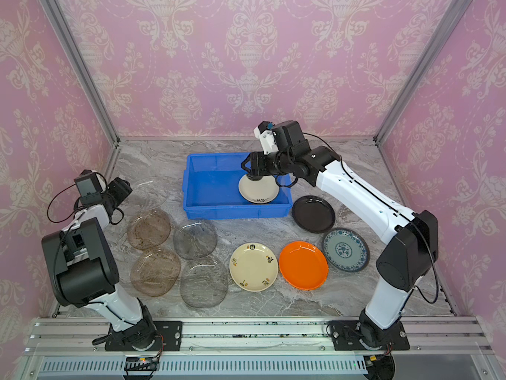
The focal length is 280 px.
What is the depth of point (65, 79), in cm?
93.2
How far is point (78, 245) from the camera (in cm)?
51.6
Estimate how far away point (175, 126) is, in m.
1.224
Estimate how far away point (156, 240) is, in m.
0.939
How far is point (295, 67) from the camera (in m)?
1.000
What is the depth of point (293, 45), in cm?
94.1
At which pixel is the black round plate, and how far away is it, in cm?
(314, 214), 96.4 cm
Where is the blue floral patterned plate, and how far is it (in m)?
(345, 249), 0.910 m
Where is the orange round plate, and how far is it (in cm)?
(303, 266), 86.5 cm
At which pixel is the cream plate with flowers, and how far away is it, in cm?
(253, 267), 87.3 cm
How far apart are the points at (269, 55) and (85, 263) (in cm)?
83.1
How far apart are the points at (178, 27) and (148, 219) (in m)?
0.658
